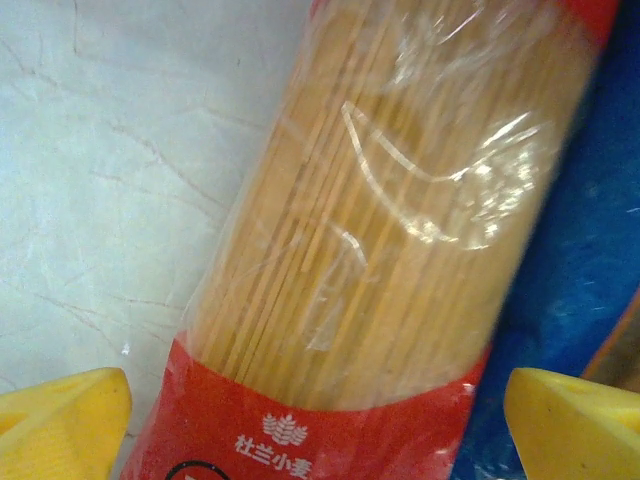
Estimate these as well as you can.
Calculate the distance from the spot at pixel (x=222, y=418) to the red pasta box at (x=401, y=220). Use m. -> 0.064 m
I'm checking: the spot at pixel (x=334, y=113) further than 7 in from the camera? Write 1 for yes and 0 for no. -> 0
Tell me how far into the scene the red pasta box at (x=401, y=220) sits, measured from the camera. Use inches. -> 3.7 in
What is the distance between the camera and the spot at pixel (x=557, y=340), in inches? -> 4.0 in
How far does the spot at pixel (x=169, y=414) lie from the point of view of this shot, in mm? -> 99 mm
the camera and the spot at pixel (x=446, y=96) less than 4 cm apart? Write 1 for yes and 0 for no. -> 0
